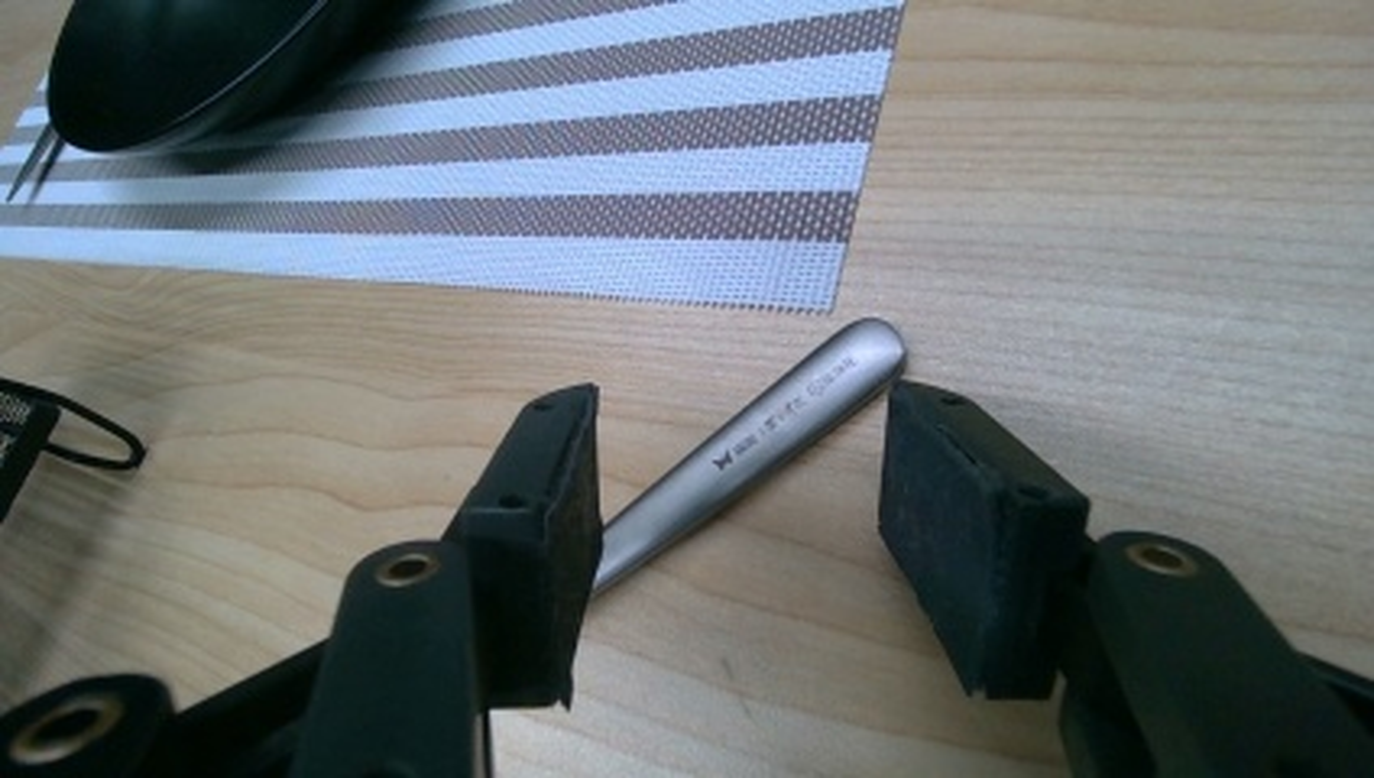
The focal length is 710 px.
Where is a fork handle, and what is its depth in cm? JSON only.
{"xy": [763, 445], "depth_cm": 12.1}
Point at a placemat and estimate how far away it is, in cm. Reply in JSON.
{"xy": [649, 196], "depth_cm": 15.9}
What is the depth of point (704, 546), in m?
0.12
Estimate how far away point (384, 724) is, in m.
0.05
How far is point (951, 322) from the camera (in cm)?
12.1
